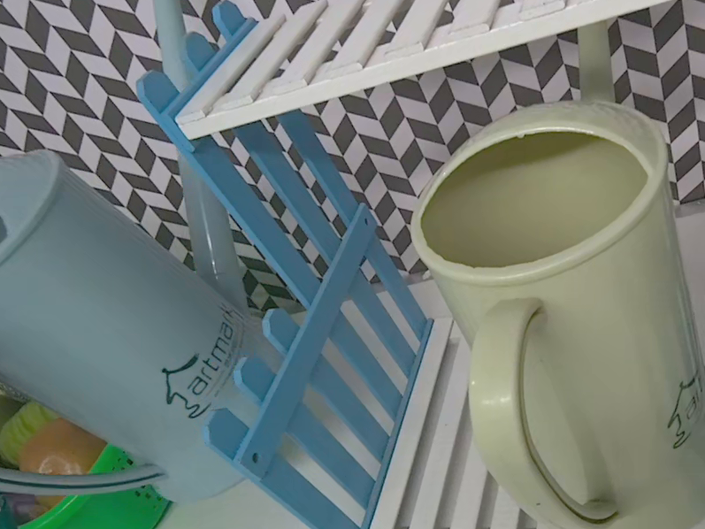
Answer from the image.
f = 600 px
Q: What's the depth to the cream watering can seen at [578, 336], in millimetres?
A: 221 millimetres
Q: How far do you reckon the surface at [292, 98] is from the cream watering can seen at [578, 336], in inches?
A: 6.1 inches
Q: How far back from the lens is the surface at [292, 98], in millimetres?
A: 273 millimetres
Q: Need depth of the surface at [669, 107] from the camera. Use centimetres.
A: 46.2 centimetres
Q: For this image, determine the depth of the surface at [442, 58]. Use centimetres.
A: 23.0 centimetres
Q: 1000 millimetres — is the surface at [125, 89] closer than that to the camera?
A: Yes
